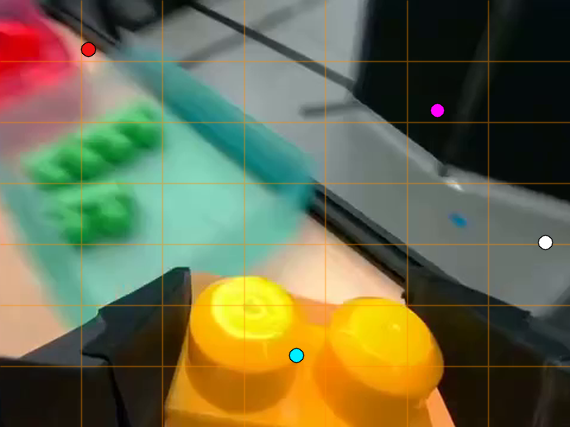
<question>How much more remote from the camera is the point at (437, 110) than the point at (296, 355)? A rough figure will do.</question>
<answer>About 4 ft further away.</answer>
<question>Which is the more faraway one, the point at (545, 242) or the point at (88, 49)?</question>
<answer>I think the point at (545, 242).</answer>
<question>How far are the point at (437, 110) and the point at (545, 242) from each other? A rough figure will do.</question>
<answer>2 ft or so.</answer>
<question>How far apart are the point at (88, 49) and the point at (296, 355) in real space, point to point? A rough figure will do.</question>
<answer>Looks like 2 ft.</answer>
